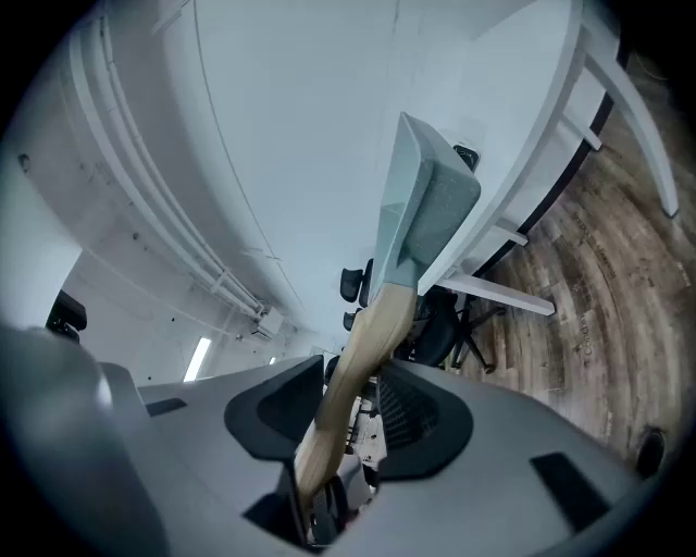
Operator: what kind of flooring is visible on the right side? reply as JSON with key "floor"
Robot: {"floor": "brown wood-look planks"}
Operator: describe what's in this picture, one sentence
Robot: A gripper holds a tool with a wooden handle and a grey-green head in a white-walled room with black chairs, white furniture legs and a wood-look floor.
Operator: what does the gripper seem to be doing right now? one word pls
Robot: Holding
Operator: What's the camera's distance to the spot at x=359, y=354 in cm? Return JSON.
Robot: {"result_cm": 9}
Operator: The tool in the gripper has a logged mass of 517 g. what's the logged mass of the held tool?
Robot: The held tool's logged mass is 517 g.
